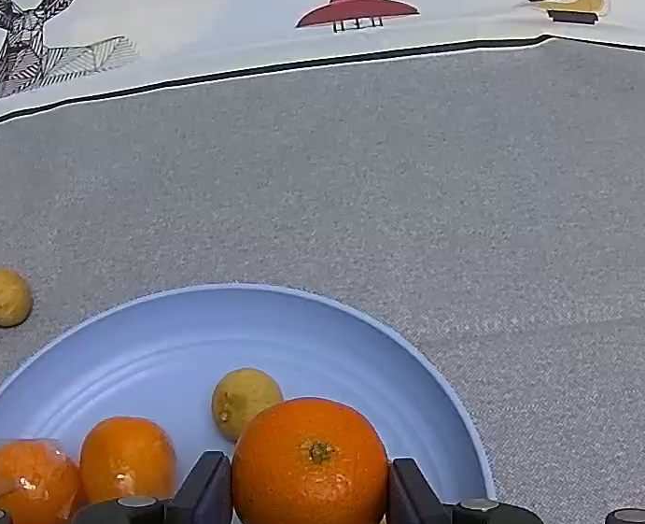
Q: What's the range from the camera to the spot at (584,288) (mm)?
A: The depth of the spot at (584,288) is 288 millimeters.
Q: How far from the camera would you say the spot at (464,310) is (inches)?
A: Looking through the camera, the spot at (464,310) is about 11.3 inches away.
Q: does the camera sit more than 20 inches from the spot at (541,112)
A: Nope
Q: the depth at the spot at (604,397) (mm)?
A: From the viewpoint of this photo, the spot at (604,397) is 253 millimeters away.
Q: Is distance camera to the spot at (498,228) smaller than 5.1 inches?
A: Nope
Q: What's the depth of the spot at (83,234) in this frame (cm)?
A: From where the picture was taken, the spot at (83,234) is about 34.4 centimeters away.
